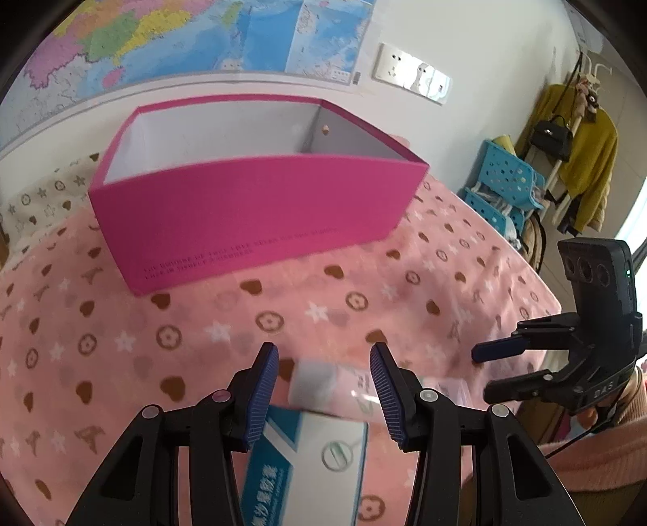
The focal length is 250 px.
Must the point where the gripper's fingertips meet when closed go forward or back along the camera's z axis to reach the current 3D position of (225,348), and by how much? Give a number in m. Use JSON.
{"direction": "forward", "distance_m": 0.031}

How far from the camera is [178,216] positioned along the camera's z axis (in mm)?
137

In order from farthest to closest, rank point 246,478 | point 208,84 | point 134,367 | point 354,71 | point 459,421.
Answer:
point 354,71, point 208,84, point 134,367, point 246,478, point 459,421

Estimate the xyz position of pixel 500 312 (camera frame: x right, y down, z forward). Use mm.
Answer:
(214, 35, 249)

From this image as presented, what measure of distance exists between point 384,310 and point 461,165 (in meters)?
0.759

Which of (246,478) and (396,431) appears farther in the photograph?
(246,478)

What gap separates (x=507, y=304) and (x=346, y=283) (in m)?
0.225

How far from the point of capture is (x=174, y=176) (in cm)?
11.5

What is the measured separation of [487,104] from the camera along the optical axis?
1.667ft

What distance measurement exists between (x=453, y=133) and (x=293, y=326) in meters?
0.721

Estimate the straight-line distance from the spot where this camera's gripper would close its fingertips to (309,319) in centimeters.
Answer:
6.6

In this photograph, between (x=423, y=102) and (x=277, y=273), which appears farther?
(x=423, y=102)

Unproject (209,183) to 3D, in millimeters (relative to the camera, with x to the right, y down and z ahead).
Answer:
(-70, -62, 132)

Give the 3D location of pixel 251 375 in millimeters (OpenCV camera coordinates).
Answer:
(-28, 35, 88)

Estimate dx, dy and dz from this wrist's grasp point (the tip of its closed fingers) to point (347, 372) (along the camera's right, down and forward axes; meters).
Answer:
(0.014, 0.017, 0.010)

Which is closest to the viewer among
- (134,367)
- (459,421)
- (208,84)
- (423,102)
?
(459,421)

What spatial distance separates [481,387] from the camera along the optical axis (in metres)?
0.181

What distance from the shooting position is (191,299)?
0.179 m

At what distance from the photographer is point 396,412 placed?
0.240 ft

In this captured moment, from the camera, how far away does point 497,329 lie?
230 millimetres

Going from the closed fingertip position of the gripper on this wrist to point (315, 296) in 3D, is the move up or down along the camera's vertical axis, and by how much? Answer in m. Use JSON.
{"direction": "up", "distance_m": 0.024}

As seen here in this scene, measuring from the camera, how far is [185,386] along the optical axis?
136 millimetres

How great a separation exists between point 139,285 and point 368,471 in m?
0.214

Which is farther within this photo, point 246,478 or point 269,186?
point 269,186

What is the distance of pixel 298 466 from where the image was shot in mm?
107

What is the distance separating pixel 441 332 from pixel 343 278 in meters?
0.107

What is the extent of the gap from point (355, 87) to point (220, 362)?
488mm
